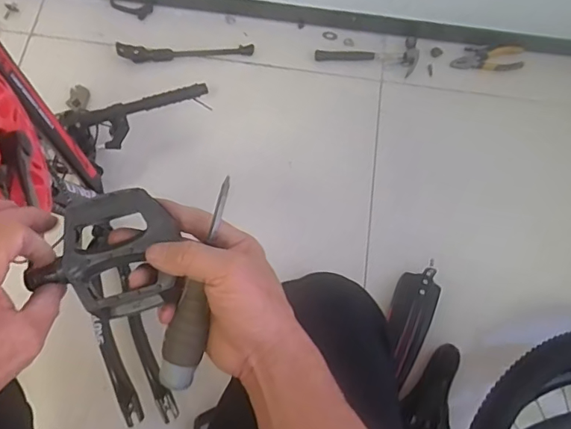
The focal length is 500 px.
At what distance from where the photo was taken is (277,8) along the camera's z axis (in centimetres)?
111.3

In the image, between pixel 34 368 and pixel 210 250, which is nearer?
pixel 210 250

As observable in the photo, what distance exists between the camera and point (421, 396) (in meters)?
0.834

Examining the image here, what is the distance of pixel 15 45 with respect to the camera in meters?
1.064

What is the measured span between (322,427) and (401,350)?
575 millimetres

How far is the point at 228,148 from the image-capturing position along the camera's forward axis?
998 mm

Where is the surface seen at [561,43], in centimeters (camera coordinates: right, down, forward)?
(58.9, -36.4, 108.4)

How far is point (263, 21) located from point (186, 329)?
89.4 centimetres

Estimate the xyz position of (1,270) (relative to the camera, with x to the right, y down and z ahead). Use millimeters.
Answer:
(-183, 36, 316)

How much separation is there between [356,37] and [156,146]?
49.1 centimetres

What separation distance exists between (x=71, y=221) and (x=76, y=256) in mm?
26

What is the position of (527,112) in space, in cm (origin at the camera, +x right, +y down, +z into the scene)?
(50.0, -21.1, 105.0)

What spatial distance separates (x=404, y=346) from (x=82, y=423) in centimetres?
56.1

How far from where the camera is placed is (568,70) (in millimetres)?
1058

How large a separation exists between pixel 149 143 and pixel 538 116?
31.59 inches

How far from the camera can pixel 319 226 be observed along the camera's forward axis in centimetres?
96.9

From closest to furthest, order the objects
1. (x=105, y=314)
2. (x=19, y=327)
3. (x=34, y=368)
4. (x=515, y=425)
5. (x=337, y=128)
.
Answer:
(x=19, y=327) → (x=105, y=314) → (x=515, y=425) → (x=34, y=368) → (x=337, y=128)

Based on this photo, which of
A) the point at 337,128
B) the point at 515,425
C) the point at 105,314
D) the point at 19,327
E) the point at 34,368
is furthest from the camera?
the point at 337,128

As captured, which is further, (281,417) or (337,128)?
(337,128)

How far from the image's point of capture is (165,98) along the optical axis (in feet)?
3.073

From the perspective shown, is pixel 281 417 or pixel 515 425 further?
pixel 515 425

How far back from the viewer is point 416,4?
106.2 cm

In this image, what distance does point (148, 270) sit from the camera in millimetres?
374
